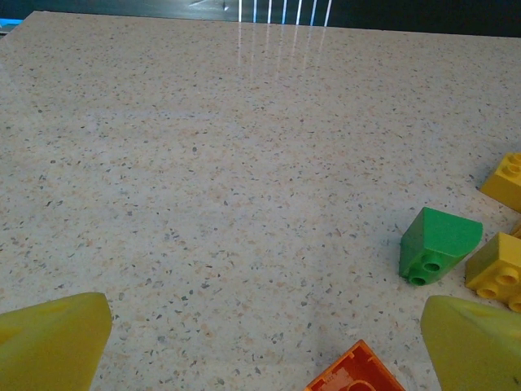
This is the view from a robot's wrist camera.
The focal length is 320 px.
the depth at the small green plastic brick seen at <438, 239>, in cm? Roughly 15.9 cm from the viewpoint.
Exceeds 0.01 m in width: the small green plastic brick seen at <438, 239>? Yes
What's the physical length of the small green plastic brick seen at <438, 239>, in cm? About 4.3 cm, I think.
